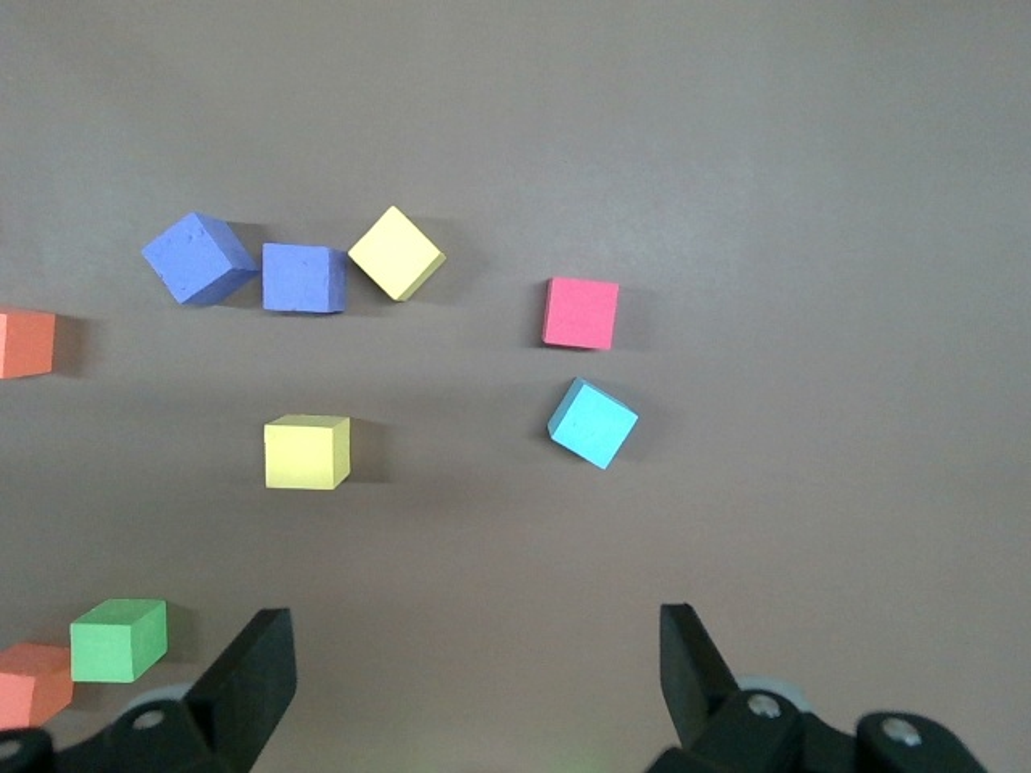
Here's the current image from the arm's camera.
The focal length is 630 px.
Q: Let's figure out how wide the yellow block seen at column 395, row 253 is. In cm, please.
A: roughly 6.2 cm
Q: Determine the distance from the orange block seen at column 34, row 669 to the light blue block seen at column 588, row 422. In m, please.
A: They're about 0.614 m apart.
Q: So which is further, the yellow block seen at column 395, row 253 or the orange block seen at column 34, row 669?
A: Farther: the orange block
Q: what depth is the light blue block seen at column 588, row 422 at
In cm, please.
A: 56.5 cm or so.
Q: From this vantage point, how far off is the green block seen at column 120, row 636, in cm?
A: That's 59.5 cm.
